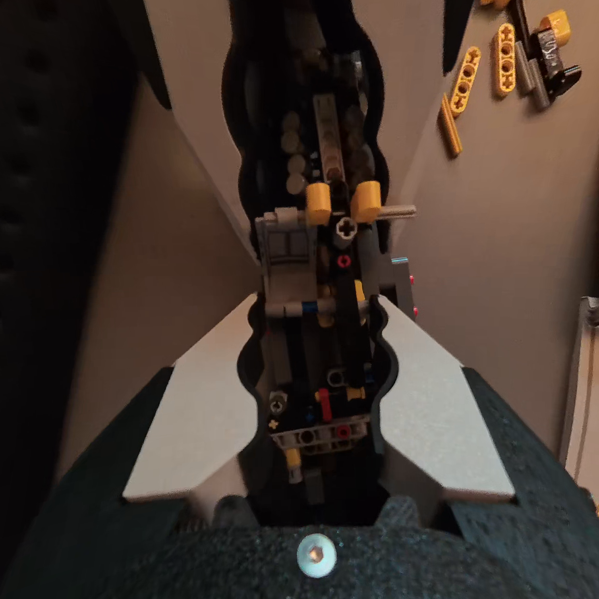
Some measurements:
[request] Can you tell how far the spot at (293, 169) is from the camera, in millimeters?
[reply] 134 mm
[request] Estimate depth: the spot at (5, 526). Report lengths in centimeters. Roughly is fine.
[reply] 16 cm
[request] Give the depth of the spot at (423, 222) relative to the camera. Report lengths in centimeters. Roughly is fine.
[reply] 17 cm
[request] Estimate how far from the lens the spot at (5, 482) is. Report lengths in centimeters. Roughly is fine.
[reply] 16 cm
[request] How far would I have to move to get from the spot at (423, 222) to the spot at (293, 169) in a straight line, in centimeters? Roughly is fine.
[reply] 8 cm
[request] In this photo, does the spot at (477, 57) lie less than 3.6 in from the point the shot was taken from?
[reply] No
